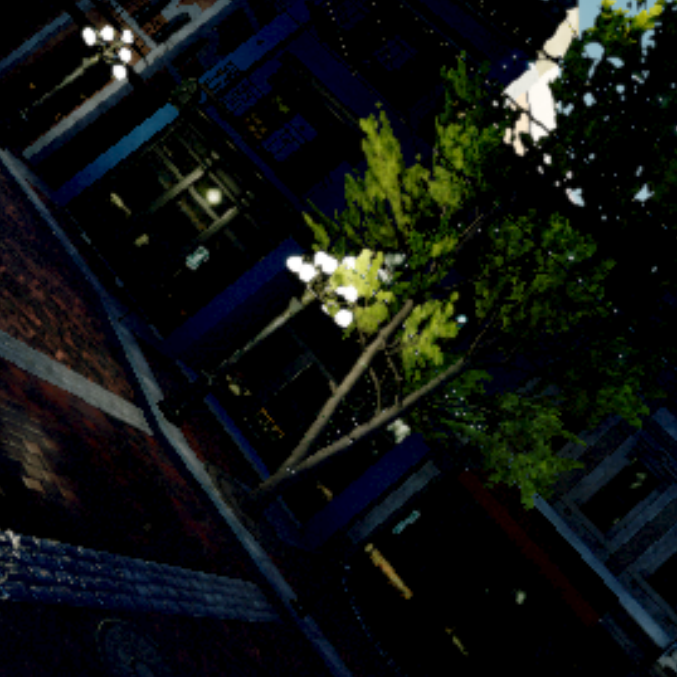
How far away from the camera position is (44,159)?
812 inches

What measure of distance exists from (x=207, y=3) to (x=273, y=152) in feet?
17.0

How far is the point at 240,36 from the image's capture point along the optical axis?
21.5 meters

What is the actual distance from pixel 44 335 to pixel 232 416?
732 cm

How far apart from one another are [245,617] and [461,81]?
8.42 metres

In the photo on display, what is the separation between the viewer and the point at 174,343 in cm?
1690

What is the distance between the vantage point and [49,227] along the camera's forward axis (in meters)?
15.6

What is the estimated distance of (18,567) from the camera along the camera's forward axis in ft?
18.1

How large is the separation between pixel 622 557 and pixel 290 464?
239 inches

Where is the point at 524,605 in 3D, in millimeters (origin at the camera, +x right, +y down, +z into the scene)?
(3579, 5059, 15101)

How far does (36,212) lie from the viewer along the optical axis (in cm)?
1585

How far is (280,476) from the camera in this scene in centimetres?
1207

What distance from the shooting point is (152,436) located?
11196 mm

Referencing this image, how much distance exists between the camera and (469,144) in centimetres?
1059

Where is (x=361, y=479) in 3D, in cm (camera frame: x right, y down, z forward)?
(47, 259, 1488)

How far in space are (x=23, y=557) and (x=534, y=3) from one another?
52.4 ft

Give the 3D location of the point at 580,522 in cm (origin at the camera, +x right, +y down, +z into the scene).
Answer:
(434, 326, 1409)
